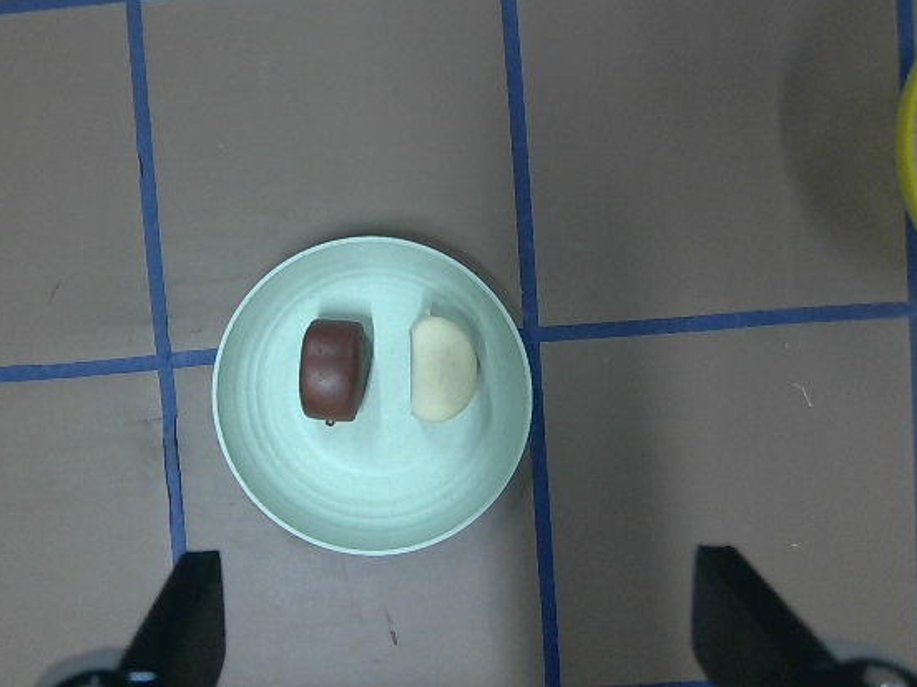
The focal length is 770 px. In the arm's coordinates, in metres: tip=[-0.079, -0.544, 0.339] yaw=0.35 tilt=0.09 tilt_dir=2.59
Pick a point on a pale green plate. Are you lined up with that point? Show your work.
Pale green plate: pixel (379, 483)
Where the gripper would land: (444, 369)
Gap right in the image ≈ -0.043 m
Gap up in the image ≈ -0.081 m
Image right, in the arm's axes = (cos(yaw), sin(yaw)) = (cos(0.35), sin(0.35)) = (0.939, 0.343)
Image up, in the arm's axes = (-sin(yaw), cos(yaw)) = (-0.343, 0.939)
Move = gap right · image right + gap up · image up = -0.043 · (0.939, 0.343) + (-0.081) · (-0.343, 0.939) = (-0.013, -0.091) m
Goal = tip + move = (-0.079, -0.544) + (-0.013, -0.091) = (-0.092, -0.635) m
Length of the move = √((-0.013)² + (-0.091)²) = 0.092 m
Lined up (within 0.02 m)? 0.092 ≥ 0.02, so no
